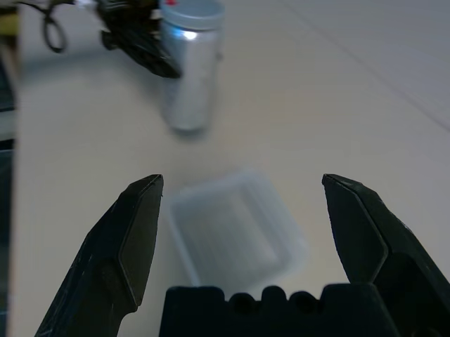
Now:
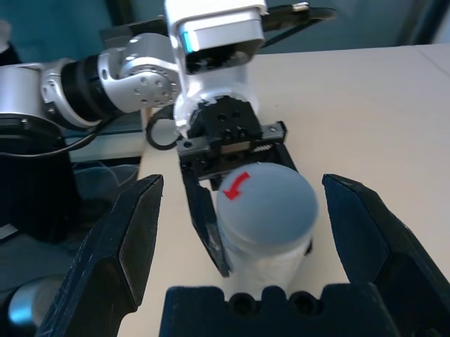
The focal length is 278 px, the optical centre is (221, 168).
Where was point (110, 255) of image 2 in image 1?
on the gripper
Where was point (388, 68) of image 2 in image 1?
[250, 11]
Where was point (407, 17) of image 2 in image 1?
out of view
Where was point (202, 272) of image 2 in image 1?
[100, 178]
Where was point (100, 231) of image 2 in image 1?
on the gripper
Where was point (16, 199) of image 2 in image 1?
out of view
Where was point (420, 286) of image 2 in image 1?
on the gripper
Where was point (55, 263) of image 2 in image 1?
out of view
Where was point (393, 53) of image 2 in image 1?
out of view
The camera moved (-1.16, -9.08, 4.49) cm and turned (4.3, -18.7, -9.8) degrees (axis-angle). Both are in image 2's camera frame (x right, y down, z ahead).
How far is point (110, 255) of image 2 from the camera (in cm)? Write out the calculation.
In image 1: it moves with the camera, so can't triangulate
Estimated depth ~ 7.5 cm
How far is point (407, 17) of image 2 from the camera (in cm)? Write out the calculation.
In image 1: out of view, so can't triangulate
Estimated depth ~ 129.3 cm
